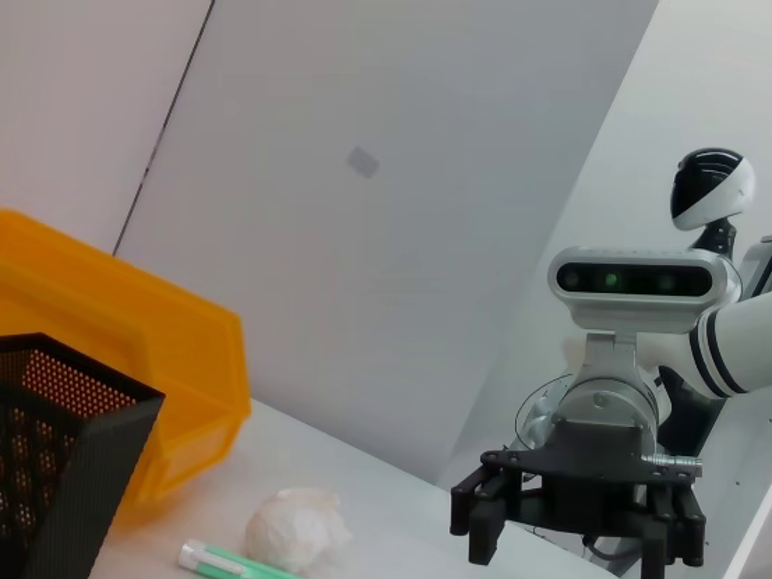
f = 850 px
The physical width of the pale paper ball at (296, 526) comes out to 4.7cm.
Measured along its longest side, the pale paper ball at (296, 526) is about 6.8cm.
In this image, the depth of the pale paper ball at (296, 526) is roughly 51.6cm.
